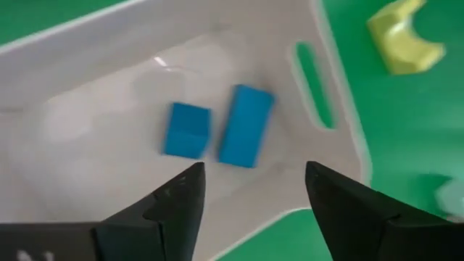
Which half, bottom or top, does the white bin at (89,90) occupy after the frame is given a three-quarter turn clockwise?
bottom

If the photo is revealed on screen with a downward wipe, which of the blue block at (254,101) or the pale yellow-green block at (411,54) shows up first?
the pale yellow-green block

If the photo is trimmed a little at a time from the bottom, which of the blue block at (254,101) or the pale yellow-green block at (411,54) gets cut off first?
the blue block

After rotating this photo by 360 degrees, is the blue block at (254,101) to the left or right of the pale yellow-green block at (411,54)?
left

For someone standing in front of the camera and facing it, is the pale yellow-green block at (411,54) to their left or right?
left

